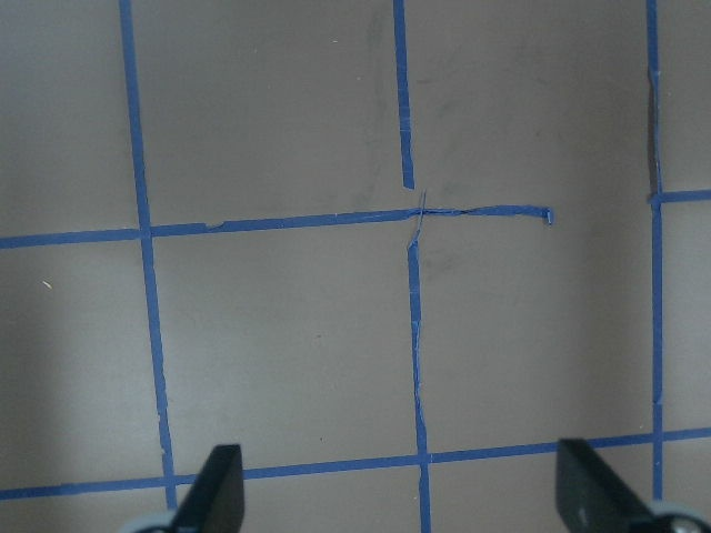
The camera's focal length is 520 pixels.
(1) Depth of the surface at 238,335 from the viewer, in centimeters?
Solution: That's 48.8 centimeters.
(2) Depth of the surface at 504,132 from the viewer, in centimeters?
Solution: That's 48.1 centimeters.
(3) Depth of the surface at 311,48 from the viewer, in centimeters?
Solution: That's 46.4 centimeters.
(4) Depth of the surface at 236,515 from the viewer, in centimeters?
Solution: That's 13.8 centimeters.
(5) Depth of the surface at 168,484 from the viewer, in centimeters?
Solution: That's 49.9 centimeters.
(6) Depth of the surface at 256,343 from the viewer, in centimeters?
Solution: That's 48.9 centimeters.
